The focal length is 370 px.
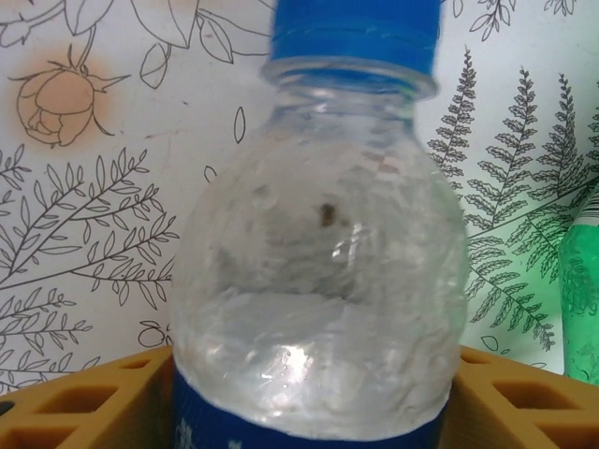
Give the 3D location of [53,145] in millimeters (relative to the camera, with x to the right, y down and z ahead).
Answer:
(-59, -19, 89)

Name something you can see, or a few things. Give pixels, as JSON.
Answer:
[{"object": "clear bottle", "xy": [318, 281]}]

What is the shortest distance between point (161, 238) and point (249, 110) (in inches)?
1.61

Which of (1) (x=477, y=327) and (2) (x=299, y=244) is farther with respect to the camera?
(1) (x=477, y=327)

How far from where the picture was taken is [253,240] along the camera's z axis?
0.067 m

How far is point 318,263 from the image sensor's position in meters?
0.064

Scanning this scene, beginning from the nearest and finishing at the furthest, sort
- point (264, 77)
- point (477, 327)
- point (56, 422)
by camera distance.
point (56, 422), point (264, 77), point (477, 327)

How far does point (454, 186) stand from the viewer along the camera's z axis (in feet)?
0.351

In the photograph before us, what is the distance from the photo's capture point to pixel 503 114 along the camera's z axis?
10.4 cm

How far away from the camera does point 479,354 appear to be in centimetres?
8.1

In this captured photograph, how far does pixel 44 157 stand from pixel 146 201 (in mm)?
26

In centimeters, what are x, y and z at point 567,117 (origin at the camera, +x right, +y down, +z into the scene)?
(8.0, -3.2, 10.7)

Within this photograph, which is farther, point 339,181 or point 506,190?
point 506,190

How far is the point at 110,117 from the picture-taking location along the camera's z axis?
0.090m

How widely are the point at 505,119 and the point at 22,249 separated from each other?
0.445 feet

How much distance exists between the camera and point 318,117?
79mm

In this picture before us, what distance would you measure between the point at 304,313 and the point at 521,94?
9.1 cm

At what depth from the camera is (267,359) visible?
60 mm
